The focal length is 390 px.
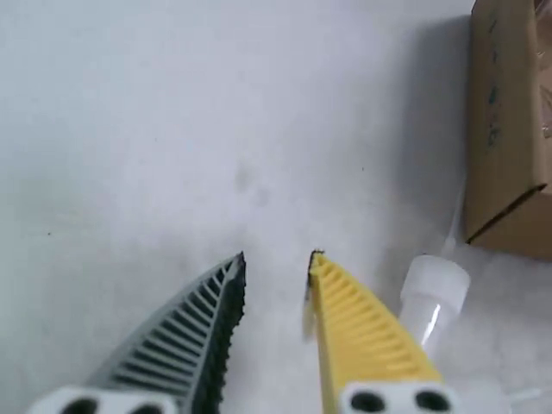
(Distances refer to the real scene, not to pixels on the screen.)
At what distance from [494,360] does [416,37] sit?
0.659 feet

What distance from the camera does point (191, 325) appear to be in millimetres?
98

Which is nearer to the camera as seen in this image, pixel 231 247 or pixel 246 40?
pixel 231 247

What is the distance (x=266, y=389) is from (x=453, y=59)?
22.5 cm

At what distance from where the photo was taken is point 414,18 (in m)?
0.267

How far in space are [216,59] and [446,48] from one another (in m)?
0.149

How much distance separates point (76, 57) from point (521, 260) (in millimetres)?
271

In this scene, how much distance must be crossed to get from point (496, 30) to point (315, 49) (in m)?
0.102

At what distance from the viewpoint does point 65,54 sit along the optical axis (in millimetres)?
238

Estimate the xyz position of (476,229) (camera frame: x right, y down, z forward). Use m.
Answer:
(0.091, 0.010, 0.178)

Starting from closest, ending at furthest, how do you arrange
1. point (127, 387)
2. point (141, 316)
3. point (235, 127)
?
point (127, 387) < point (141, 316) < point (235, 127)

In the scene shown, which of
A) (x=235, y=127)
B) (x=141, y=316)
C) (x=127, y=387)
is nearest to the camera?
(x=127, y=387)

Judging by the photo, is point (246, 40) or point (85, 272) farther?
point (246, 40)

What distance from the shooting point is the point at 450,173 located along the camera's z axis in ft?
0.687

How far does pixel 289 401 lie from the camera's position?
15.5 cm

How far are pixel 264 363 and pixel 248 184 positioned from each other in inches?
3.45

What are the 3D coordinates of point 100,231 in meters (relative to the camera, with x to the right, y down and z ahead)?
(-0.085, 0.011, 0.187)

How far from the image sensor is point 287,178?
0.673 feet

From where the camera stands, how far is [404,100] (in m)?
0.233

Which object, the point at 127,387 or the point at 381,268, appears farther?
the point at 381,268

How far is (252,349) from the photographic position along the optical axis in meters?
0.165

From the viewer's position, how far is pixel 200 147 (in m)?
0.212

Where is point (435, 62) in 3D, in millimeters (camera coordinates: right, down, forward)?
(100, -93, 248)
